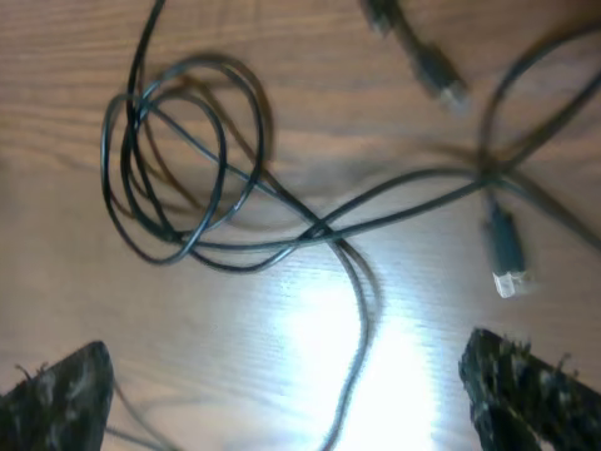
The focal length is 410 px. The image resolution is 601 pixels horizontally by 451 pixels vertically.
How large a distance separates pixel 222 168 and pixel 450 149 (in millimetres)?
136

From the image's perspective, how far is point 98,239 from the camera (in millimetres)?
316

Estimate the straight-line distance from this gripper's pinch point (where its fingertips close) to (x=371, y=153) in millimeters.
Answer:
163

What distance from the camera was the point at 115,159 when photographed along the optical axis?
0.292 m

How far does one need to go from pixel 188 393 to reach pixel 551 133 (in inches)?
11.94

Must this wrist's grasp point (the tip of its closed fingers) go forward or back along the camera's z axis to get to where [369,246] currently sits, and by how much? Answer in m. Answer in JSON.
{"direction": "forward", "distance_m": 0.151}

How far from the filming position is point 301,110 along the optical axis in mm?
239

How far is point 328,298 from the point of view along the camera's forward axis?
26.2cm

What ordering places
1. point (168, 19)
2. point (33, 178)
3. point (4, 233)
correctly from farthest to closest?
point (4, 233)
point (33, 178)
point (168, 19)

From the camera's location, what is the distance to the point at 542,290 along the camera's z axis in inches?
8.68

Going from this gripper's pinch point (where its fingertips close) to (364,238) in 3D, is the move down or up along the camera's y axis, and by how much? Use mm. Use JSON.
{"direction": "up", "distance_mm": 27}

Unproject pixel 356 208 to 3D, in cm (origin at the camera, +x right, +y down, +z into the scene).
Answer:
(3.3, -1.0, 24.2)

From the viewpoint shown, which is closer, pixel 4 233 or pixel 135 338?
pixel 135 338

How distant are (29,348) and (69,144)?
0.709 feet

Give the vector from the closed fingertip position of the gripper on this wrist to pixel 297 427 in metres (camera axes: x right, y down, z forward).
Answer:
(0.003, 0.112, 0.199)

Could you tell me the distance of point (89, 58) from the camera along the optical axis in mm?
278

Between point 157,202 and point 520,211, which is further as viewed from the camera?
point 157,202

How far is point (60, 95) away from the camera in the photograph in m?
0.294

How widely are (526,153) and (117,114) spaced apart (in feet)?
0.848

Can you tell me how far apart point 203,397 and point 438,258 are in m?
0.212

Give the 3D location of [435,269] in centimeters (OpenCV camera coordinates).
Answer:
(7.6, 2.5, 23.6)

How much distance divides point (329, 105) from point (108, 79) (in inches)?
6.39

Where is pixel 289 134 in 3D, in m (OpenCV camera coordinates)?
(-0.007, -0.055, 0.245)

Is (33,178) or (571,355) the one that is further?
(33,178)

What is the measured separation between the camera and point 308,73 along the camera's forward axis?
23.3 centimetres

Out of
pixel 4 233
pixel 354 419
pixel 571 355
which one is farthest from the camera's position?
pixel 4 233

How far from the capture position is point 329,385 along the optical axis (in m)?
0.277
